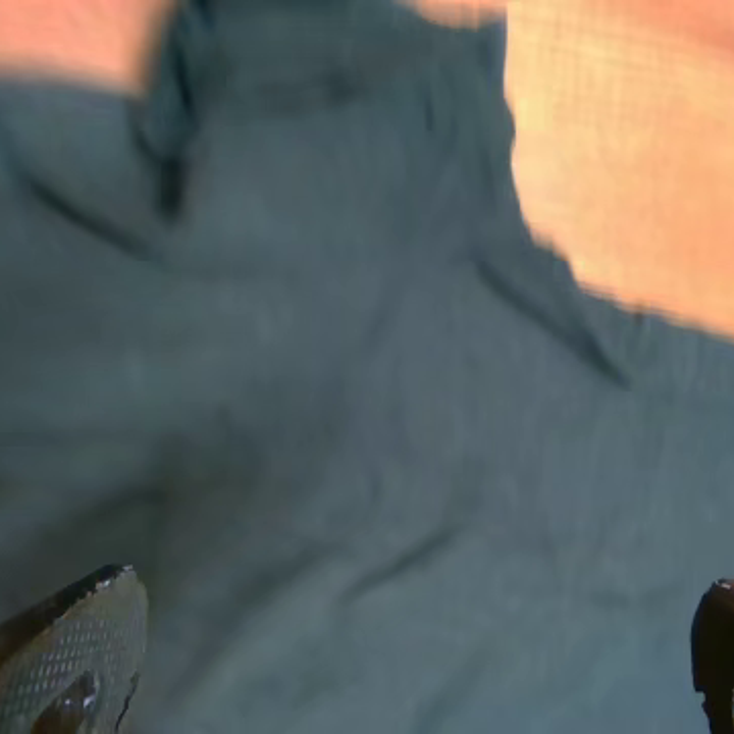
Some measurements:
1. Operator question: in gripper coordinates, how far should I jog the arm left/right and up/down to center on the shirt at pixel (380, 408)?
Left by 0.7 in, then down by 2.7 in.
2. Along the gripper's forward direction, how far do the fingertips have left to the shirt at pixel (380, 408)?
About 6.9 in.
